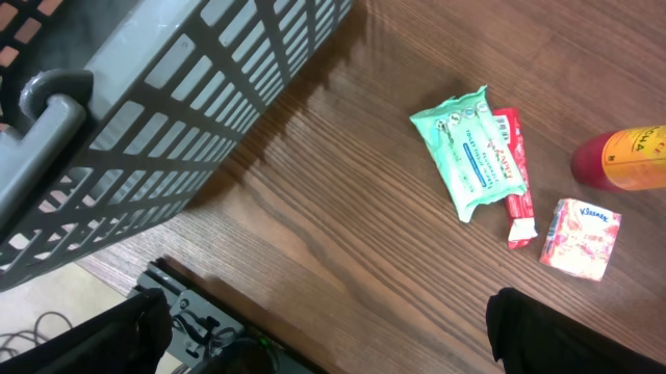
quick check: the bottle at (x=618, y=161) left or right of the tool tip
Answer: Should be right.
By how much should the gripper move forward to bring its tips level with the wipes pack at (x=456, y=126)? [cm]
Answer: 26.8 centimetres along the approach axis.
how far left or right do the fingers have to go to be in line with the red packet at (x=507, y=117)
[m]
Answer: 0.189 metres to the right.
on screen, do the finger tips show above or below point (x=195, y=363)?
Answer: The finger tips appear above point (x=195, y=363) in the shot.
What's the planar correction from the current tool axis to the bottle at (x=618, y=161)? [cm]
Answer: It's 26.1 centimetres to the right and 4.1 centimetres down in the gripper's frame.
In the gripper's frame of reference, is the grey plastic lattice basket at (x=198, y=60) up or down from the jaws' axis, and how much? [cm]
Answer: Go 5.6 centimetres up.
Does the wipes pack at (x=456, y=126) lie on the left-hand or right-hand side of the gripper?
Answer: I'm going with right.
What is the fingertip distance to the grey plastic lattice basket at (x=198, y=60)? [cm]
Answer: 13.0 centimetres, roughly.
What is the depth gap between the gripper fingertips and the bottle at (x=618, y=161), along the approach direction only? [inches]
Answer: 8.5 inches ahead.
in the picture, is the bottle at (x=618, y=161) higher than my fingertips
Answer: Yes.
